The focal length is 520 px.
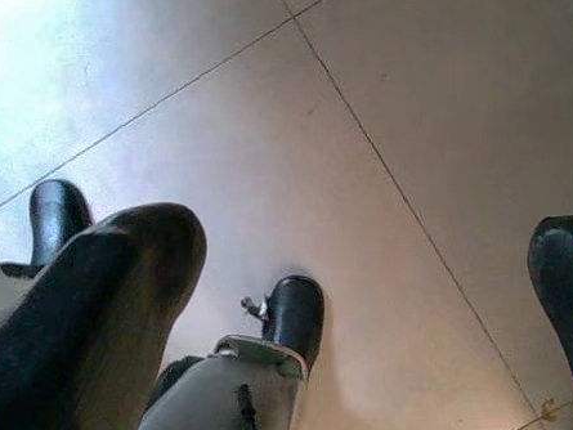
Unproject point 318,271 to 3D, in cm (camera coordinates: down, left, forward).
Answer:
(6.9, -4.0, 64.3)

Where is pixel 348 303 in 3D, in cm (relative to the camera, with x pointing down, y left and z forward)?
(10.8, -7.7, 64.2)

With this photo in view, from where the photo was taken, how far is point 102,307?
66mm

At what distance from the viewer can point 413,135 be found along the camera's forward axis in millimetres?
613

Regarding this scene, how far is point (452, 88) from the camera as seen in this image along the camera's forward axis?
23.74 inches

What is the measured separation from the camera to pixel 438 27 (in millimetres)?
601

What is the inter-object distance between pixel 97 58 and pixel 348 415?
547mm

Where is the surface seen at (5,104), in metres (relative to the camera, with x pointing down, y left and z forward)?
(-0.140, 0.355, 0.681)

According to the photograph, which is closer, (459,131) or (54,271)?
(54,271)

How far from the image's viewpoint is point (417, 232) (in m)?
0.62

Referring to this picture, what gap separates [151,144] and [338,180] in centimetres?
23.5

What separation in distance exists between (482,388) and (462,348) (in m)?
0.06

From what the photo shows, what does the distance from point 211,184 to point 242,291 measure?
0.14 m

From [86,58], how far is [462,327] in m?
0.57

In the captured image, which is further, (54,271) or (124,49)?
(124,49)

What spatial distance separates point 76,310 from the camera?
64mm

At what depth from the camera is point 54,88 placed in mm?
671

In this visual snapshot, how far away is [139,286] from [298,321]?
1.809 ft

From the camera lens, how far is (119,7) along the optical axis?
25.86 inches

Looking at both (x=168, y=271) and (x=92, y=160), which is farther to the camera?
(x=92, y=160)

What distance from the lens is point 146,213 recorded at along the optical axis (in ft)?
0.30
